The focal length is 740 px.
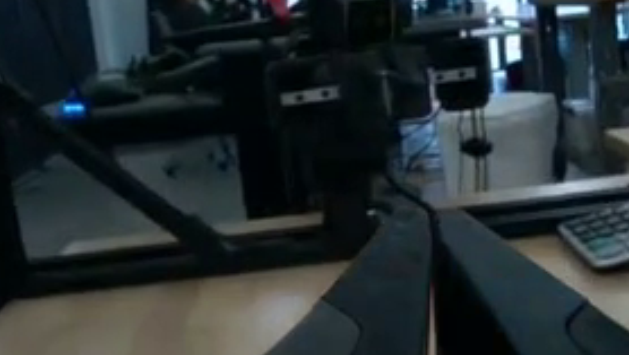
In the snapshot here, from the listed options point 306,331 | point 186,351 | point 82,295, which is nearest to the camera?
point 306,331

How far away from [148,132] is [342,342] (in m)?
1.155

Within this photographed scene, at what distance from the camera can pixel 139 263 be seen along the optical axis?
78.9 cm

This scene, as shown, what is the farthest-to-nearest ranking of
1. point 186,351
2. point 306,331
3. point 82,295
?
point 82,295, point 186,351, point 306,331

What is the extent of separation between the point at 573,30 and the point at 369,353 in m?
2.854

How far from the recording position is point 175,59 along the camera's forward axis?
4.680 ft

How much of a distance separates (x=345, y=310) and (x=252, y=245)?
707 millimetres

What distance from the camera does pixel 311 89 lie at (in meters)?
0.582

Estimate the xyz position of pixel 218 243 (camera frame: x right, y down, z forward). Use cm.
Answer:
(-9.8, 6.6, 77.5)

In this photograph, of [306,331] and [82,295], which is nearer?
[306,331]

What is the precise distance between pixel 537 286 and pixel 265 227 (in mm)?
819

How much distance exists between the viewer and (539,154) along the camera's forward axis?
2.585m

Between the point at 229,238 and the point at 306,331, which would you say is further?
the point at 229,238

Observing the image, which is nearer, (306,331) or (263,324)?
(306,331)

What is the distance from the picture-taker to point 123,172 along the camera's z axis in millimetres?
766

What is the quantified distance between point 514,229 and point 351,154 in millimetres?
186

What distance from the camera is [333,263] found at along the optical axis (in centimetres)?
76.7

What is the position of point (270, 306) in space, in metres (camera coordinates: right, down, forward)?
(-0.039, 0.115, 0.681)

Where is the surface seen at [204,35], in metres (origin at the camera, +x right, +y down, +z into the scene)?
(-0.192, -0.252, 1.292)

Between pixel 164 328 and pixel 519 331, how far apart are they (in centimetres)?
62.6

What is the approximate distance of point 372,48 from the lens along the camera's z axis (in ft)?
1.968

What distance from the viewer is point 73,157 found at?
76.3 centimetres

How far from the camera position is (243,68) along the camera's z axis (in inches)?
45.29
